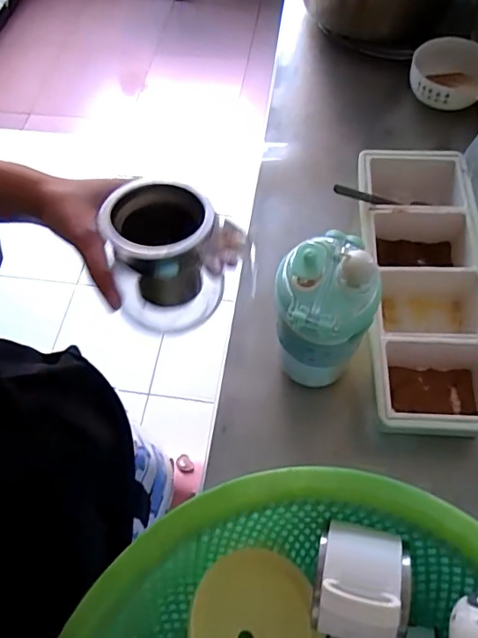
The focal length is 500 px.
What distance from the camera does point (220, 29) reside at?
2064mm

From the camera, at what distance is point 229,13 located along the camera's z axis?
2.073 meters

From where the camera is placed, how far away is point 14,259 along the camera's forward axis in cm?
150.2

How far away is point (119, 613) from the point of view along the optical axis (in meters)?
0.343

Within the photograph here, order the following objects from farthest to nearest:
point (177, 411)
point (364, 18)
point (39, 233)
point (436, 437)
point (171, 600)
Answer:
point (39, 233) > point (177, 411) > point (364, 18) > point (436, 437) > point (171, 600)

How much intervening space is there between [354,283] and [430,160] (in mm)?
281

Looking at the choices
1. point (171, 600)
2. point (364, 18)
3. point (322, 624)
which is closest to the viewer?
point (322, 624)

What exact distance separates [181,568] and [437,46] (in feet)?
2.241

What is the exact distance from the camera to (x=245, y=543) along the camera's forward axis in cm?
39.4

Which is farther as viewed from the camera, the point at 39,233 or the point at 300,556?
the point at 39,233

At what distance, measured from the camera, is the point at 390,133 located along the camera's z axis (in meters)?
0.673

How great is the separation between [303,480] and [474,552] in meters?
0.114

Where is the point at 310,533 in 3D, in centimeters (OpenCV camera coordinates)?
(5.6, 16.0, 40.2)

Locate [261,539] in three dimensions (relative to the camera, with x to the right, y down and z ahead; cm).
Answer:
(1.9, 16.2, 39.8)

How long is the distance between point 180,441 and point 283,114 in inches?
35.51

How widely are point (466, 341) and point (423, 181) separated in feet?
0.692

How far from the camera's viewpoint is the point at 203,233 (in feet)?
1.065

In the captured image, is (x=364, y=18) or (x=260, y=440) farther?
(x=364, y=18)

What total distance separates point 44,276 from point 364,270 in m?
1.356

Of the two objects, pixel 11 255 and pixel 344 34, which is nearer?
pixel 344 34

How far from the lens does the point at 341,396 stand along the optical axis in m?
0.510

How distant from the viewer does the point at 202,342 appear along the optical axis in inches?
54.04

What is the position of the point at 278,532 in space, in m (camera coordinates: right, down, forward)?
(0.031, 0.157, 0.396)
